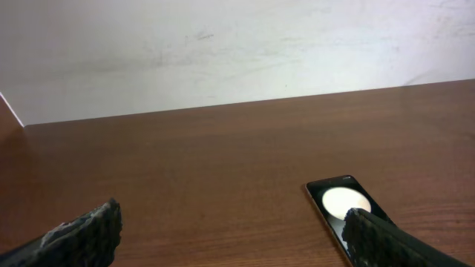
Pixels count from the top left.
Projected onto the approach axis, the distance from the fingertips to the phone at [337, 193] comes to 0.18m.
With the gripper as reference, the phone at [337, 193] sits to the right.
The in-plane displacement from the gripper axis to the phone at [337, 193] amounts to 0.13m right and 0.14m down.
